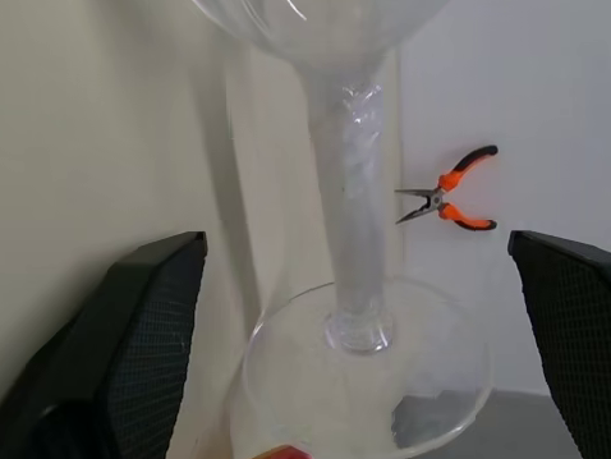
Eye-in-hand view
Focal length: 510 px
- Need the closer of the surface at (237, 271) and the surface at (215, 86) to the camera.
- The surface at (215, 86).
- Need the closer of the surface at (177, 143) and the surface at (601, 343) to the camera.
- The surface at (601, 343).
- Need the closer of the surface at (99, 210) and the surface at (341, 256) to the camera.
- The surface at (99, 210).
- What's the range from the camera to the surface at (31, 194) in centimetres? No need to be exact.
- ~7 cm.
